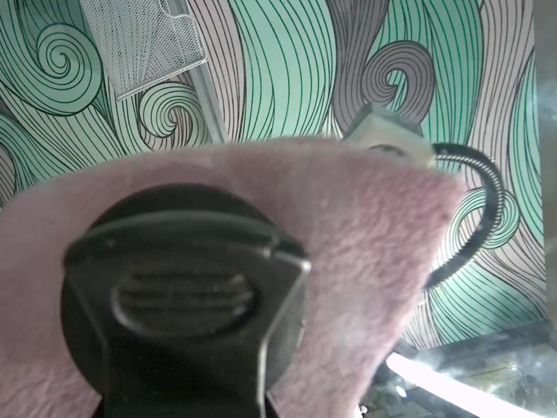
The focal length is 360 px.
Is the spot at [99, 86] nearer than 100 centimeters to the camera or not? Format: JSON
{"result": true}
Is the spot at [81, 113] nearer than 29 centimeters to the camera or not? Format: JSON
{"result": false}
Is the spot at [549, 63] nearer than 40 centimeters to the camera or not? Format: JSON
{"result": false}
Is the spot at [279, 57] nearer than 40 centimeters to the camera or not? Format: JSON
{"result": false}
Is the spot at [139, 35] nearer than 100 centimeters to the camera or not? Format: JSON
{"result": true}
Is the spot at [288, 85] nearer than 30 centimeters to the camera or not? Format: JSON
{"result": false}
